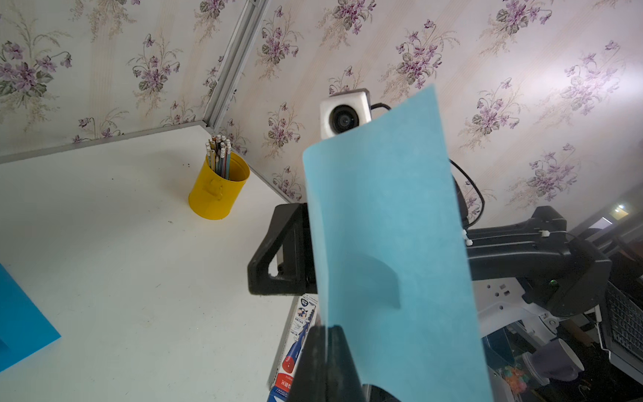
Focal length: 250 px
How far does the spot at pixel (137,382) lie from the point of view of this shot in cm? A rough figure will do. Tell me briefly.
=> 33 cm or so.
Roughly how far is the spot at pixel (68,110) from the spot at pixel (94,86) in the actual scene in cm? A rough figure will do. Tell me briefly.
=> 6 cm or so.
The spot at pixel (68,110) — depth in cm? A rough figure will do. Tell me briefly.
=> Roughly 47 cm.
What's the camera depth reading for the spot at pixel (194,65) in cm? A rough figure will do. Tell me briefly.
=> I'd estimate 65 cm.
distance from camera to the spot at pixel (94,86) in cm? A rough figure will do. Tell me briefly.
=> Depth: 49 cm.
The spot at pixel (538,20) from the spot at pixel (137,382), distance in cm? A rough figure will do. Tell me briefly.
=> About 97 cm apart.
